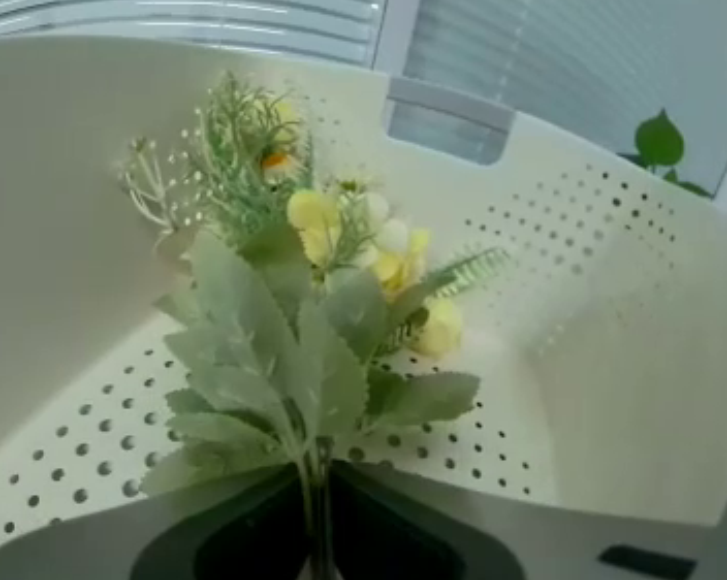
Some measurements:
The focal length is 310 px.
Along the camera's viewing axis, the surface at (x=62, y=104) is 0.067 metres out.
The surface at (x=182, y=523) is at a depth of 0.052 metres.
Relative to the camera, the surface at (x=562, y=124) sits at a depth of 0.406 metres.
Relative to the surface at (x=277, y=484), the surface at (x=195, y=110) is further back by 0.052 metres.
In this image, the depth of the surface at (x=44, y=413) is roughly 0.085 metres.
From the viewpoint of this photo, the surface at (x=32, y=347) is 0.079 metres away.
